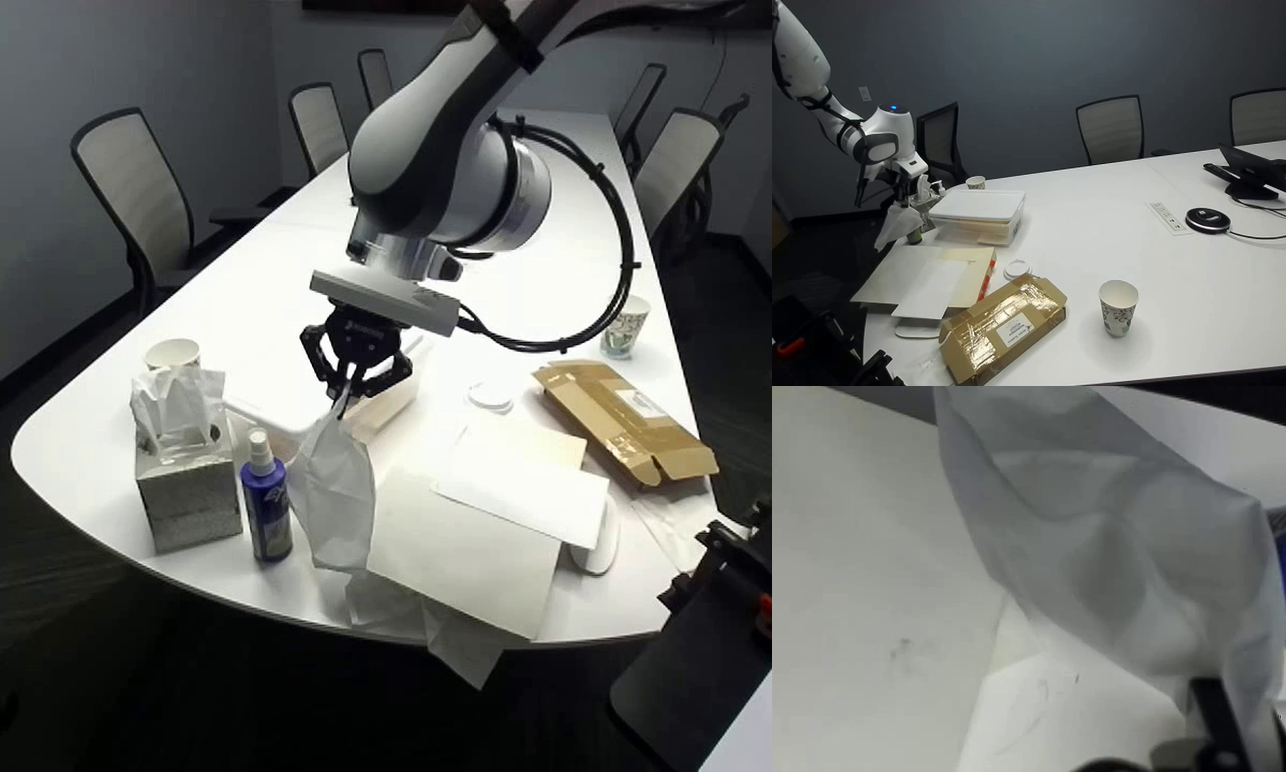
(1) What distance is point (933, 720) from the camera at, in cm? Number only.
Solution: 29.8
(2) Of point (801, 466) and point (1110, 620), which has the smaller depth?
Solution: point (1110, 620)
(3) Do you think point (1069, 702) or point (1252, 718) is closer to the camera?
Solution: point (1252, 718)
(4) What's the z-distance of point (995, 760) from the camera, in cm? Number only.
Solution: 32.8
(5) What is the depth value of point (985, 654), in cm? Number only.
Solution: 30.2
